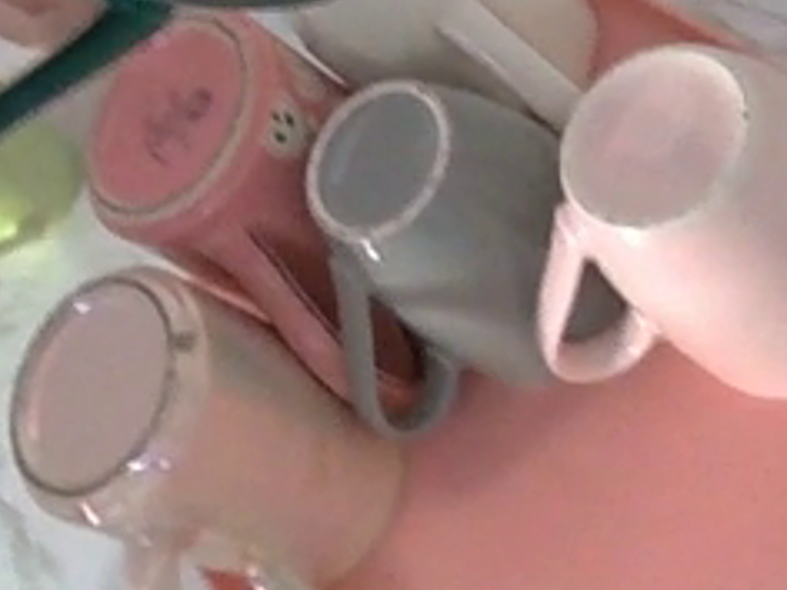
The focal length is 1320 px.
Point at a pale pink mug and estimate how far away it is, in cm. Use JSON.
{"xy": [168, 428], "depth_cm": 38.9}
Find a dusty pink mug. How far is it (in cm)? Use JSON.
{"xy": [211, 111], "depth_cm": 43.0}
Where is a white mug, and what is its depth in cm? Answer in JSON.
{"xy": [768, 245], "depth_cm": 32.5}
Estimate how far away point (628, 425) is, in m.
0.419
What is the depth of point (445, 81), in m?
0.437
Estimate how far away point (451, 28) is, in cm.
42.4
